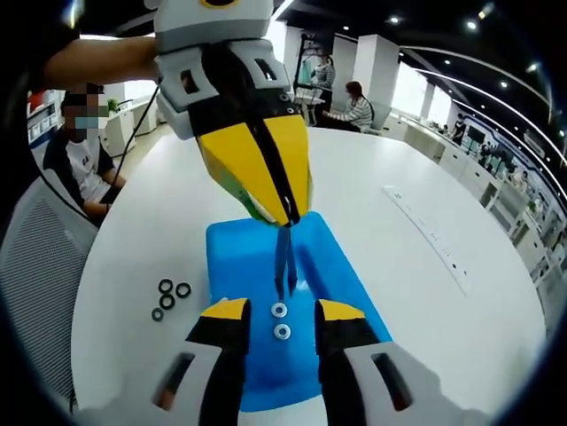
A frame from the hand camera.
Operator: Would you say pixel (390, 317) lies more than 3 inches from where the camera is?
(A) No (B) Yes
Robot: (B)
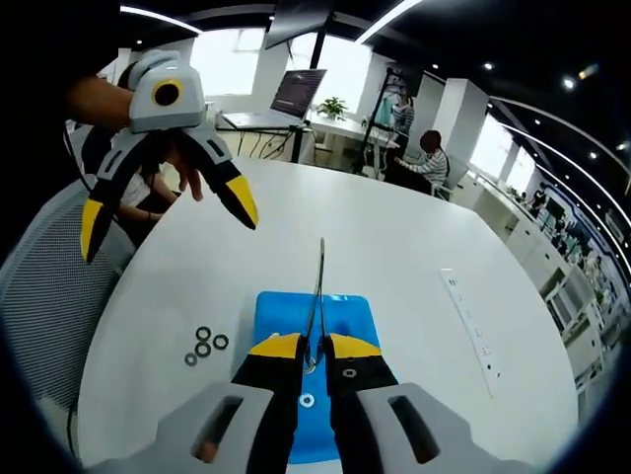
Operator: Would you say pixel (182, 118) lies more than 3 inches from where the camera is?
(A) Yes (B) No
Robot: (A)
